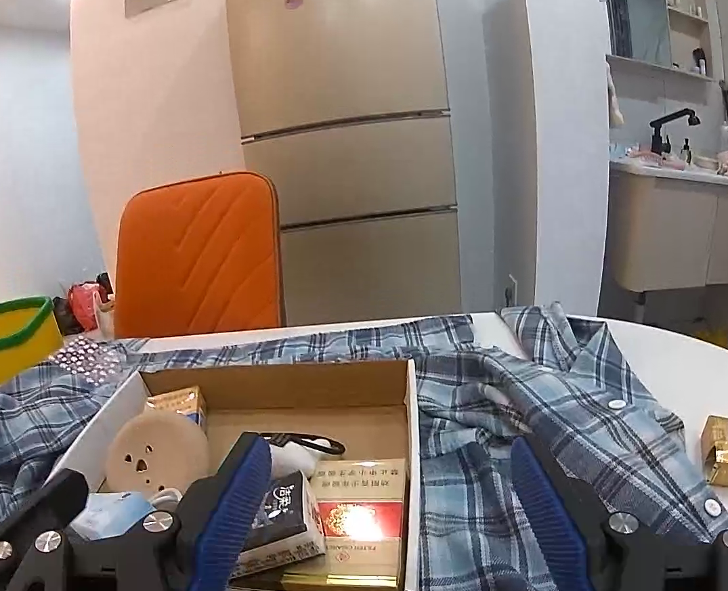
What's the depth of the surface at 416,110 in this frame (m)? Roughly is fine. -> Roughly 0.95 meters.
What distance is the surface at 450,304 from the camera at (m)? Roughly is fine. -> Roughly 1.14 meters.
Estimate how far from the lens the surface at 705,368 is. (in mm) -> Roughly 292 millimeters.
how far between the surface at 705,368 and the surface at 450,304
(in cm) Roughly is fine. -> Roughly 85 centimeters.
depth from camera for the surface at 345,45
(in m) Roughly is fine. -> Roughly 0.89 meters.
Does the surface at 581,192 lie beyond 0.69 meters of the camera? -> Yes.
